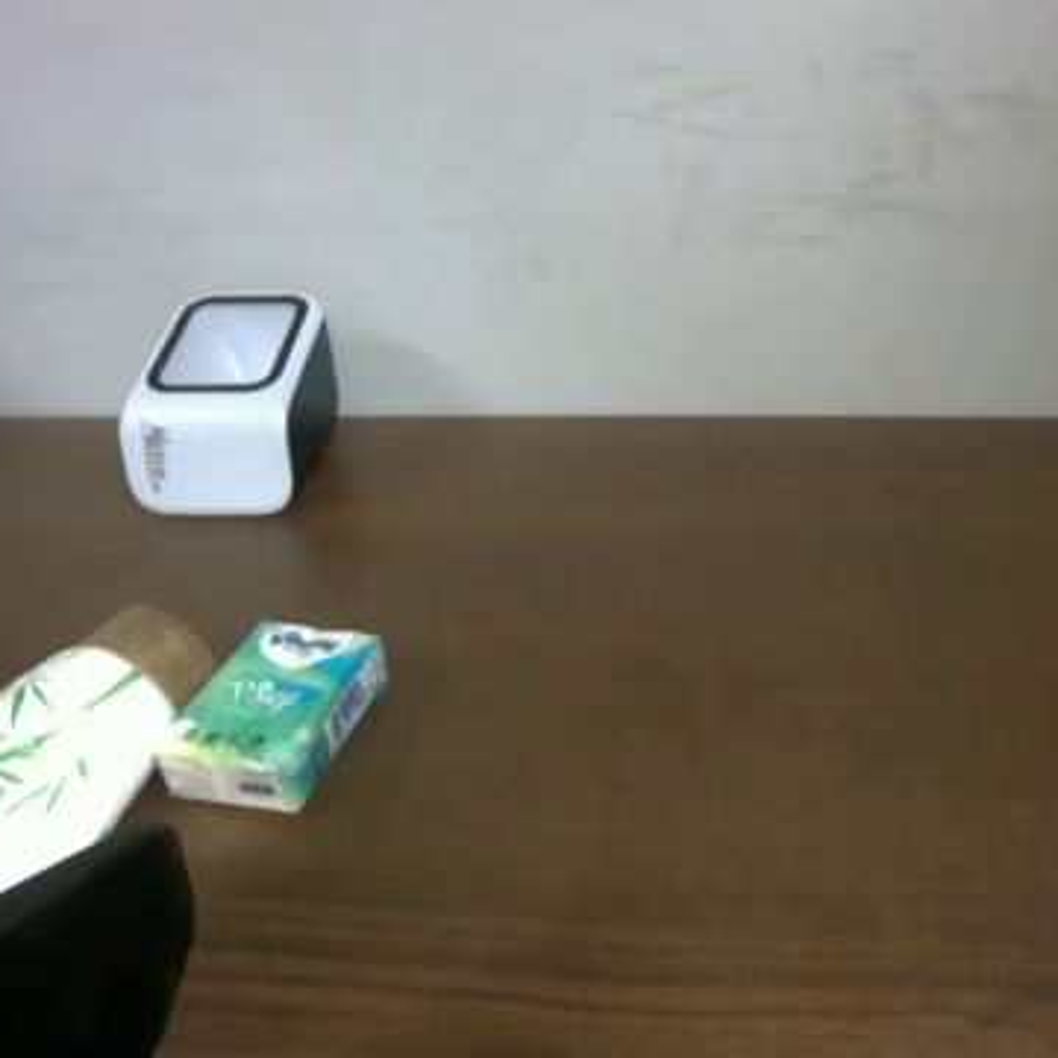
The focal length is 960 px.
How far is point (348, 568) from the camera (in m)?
0.47
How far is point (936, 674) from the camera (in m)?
0.39
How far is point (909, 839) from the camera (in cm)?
31.5
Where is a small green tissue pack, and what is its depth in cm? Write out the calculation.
Pixel: (257, 736)
Endpoints: (214, 800), (325, 633)
Apparent size = √((325 − 214)² + (800 − 633)²) = 201 px
Actual size ≈ 7.0 cm
Depth = focal length × actual size / apparent size = 960 × 7.0 / 201 = 33.4 cm
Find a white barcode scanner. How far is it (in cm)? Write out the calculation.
Pixel: (230, 412)
Endpoints: (127, 404), (336, 404)
Apparent size = 336 − 127 = 209 px
Actual size ≈ 11.3 cm
Depth = focal length × actual size / apparent size = 960 × 11.3 / 209 = 51.9 cm
